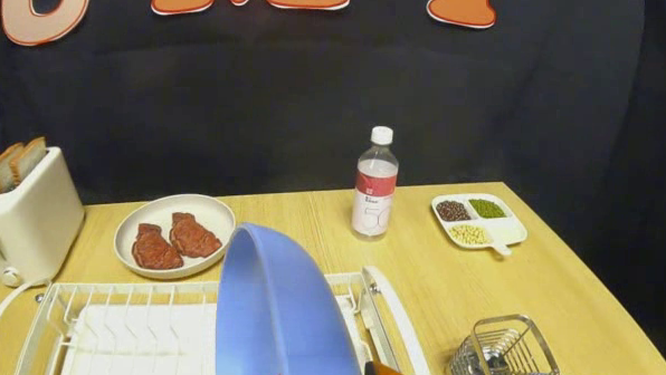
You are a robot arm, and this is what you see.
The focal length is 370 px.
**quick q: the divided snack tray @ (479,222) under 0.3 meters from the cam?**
Nope

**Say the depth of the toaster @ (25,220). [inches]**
That's 14.0 inches.

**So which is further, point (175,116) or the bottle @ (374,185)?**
My answer is point (175,116).

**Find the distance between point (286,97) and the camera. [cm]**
It's about 65.4 centimeters away.

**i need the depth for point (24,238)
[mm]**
Maybe 356 millimeters.

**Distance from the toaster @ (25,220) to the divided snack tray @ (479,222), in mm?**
Around 698 millimeters, point to point.

